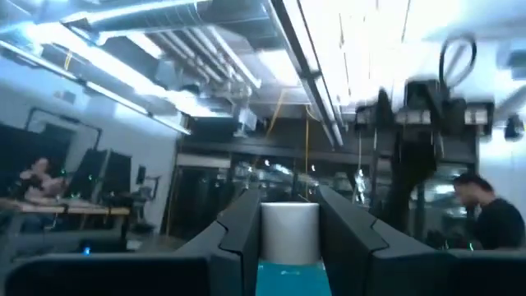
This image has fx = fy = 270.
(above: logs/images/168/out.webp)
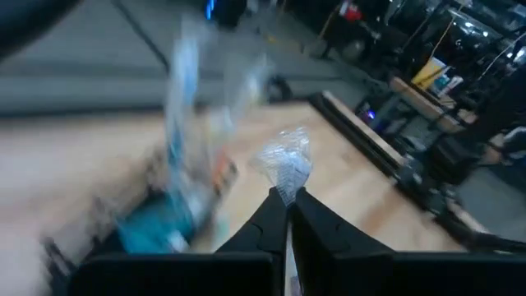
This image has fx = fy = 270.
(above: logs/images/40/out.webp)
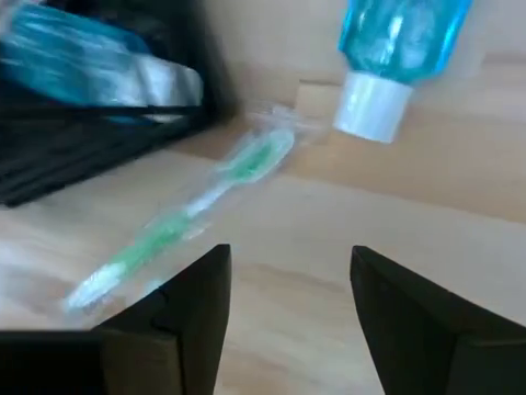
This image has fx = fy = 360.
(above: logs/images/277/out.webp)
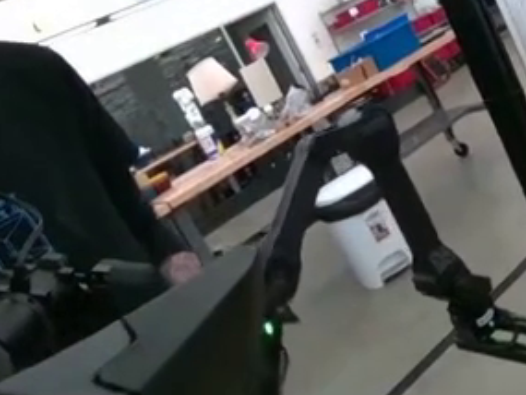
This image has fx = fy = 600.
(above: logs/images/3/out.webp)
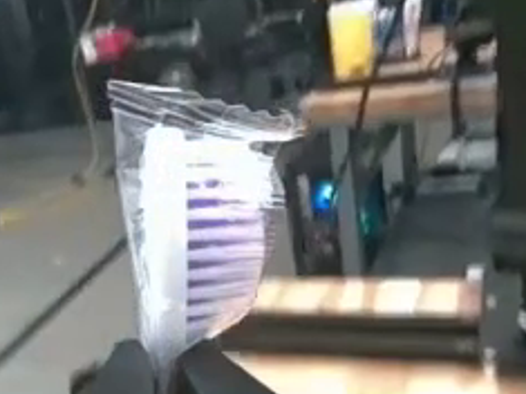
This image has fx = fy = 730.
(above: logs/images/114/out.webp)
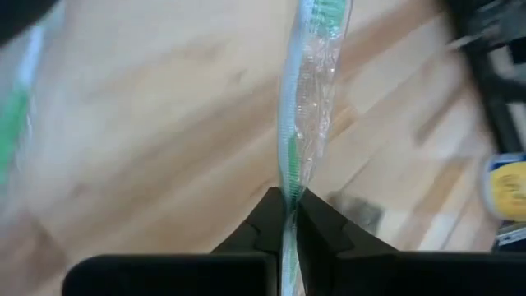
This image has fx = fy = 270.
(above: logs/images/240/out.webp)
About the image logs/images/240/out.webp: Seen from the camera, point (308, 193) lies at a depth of 0.1 m.
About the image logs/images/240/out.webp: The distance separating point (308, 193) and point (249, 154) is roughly 0.1 m.
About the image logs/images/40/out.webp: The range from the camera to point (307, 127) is 0.7 m.
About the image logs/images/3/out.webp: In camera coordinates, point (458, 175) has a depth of 4.2 m.
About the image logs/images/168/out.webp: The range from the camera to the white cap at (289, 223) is 0.1 m.
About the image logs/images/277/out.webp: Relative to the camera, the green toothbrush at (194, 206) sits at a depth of 0.2 m.
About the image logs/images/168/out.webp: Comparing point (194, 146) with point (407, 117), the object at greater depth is point (194, 146).
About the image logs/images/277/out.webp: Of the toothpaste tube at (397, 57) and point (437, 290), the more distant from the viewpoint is the toothpaste tube at (397, 57).
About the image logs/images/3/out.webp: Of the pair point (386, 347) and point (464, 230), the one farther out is point (464, 230).
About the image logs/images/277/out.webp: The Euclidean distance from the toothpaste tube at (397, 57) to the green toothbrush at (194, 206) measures 0.1 m.
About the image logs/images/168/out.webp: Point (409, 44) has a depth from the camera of 2.9 m.
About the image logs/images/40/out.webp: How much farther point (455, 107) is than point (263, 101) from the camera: 1.0 m.
